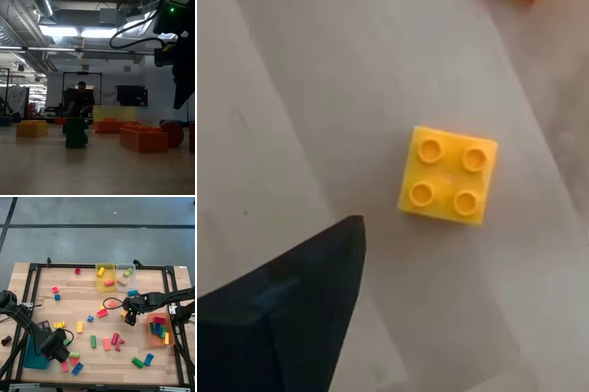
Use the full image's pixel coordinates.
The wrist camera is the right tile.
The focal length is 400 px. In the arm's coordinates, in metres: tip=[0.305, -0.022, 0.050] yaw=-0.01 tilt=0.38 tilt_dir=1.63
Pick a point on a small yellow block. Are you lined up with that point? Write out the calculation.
Small yellow block: at (449, 174)
Spot straight below the gripper: (474, 227)
Error right in the picture ≈ -0.008 m
Error up in the picture ≈ 0.020 m
Picture right, in the arm's axes = (cos(yaw), sin(yaw)) = (cos(-0.01), sin(-0.01)) = (1.000, -0.010)
Picture up, in the arm's axes = (-sin(yaw), cos(yaw)) = (0.010, 1.000)
Move = error right × picture right + error up × picture up = -0.008 × (1.000, -0.010) + 0.020 × (0.010, 1.000) = (-0.008, 0.020) m
Target = tip + move = (0.305, -0.022) + (-0.008, 0.020) = (0.297, -0.002) m
Length of the move = √((-0.008)² + 0.020²) = 0.022 m
Lined up (within 0.02 m)? 0.022 ≥ 0.02, so no
